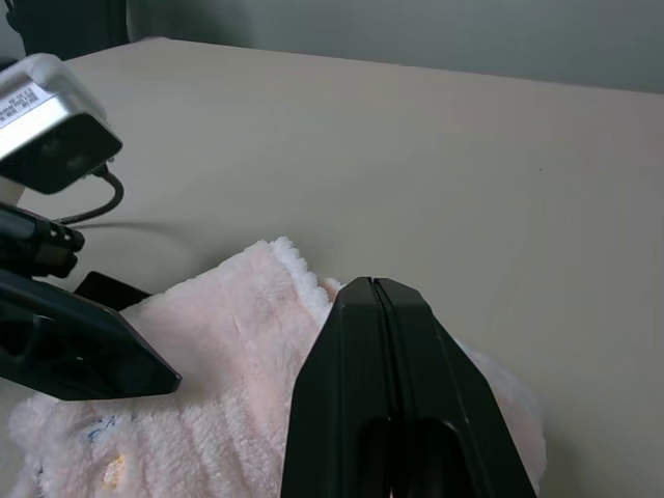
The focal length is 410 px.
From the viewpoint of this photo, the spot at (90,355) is 0.126 m away.
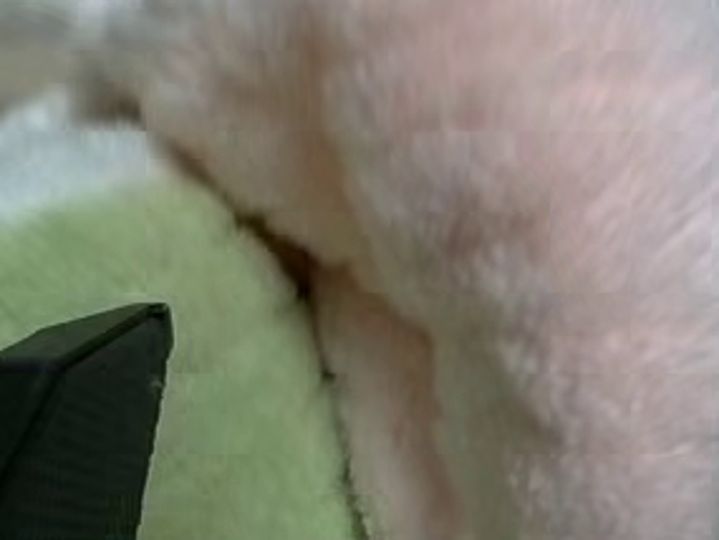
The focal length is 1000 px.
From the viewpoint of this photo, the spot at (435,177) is 0.096 m away.
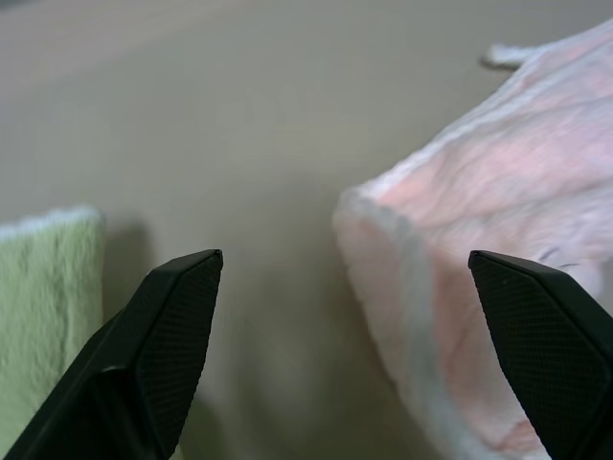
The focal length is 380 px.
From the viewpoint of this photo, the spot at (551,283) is 0.075 m away.
